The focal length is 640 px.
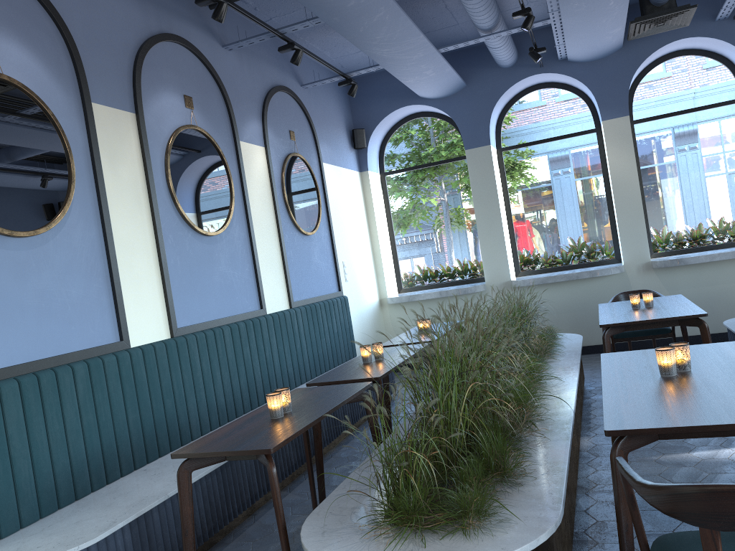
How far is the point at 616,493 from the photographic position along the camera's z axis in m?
2.12

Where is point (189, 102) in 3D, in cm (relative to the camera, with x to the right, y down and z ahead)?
(-137, -133, 488)

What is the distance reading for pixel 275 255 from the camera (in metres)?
5.85

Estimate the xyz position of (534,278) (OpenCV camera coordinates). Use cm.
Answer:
(195, 4, 744)

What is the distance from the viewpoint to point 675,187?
7599mm

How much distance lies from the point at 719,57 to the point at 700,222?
1901 millimetres

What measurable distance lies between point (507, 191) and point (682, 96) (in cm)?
229

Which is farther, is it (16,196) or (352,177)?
(352,177)

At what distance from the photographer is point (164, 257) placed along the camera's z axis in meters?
4.32

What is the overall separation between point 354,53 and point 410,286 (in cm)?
316

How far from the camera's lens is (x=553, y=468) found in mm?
2639

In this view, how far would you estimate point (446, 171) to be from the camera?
8511mm

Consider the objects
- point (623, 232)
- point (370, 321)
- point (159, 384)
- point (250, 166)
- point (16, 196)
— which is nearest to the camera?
point (16, 196)

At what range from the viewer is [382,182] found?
28.9 ft

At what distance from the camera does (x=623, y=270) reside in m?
7.30

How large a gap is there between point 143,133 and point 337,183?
347 cm

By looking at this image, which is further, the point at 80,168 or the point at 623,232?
the point at 623,232

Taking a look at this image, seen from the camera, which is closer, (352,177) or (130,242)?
(130,242)

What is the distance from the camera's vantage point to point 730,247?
7.42m

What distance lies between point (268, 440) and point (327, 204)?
4681 millimetres

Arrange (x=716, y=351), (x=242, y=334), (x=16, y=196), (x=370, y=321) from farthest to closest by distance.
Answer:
(x=370, y=321)
(x=242, y=334)
(x=16, y=196)
(x=716, y=351)

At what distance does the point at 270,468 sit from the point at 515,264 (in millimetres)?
6218

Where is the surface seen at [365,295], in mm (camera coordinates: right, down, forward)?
(-22, 246, 7922)
